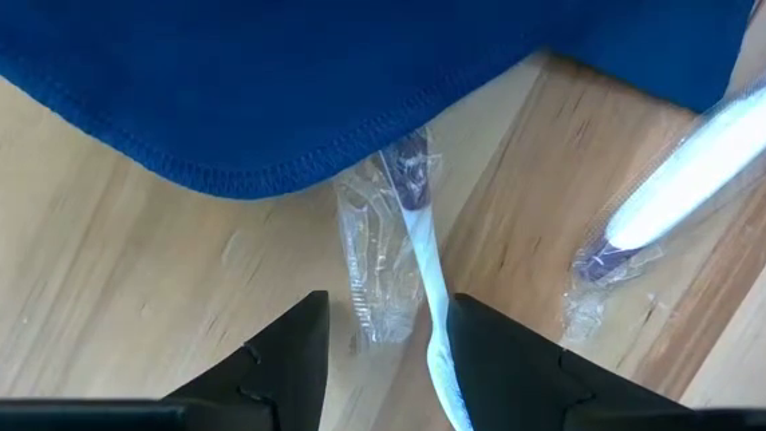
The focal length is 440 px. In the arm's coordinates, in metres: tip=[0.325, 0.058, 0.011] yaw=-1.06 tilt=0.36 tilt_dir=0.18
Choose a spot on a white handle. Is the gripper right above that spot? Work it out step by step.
White handle: pixel (435, 336)
Going straight down, the gripper lands at: (389, 318)
Error right in the image ≈ 0.011 m
Error up in the image ≈ -0.004 m
Image right, in the arm's axes = (cos(yaw), sin(yaw)) = (cos(-1.06), sin(-1.06)) = (0.489, -0.872)
Image up, in the arm's axes = (-sin(yaw), cos(yaw)) = (0.872, 0.489)
Move = error right * image right + error up * image up = 0.011 * (0.489, -0.872) + (-0.004) * (0.872, 0.489) = (0.002, -0.012) m
Target = tip + move = (0.325, 0.058) + (0.002, -0.012) = (0.327, 0.046) m
Length of the move = sqrt(0.002^2 + (-0.012)^2) = 0.012 m
Lined up (within 0.02 m)? 0.012 < 0.02, so yes
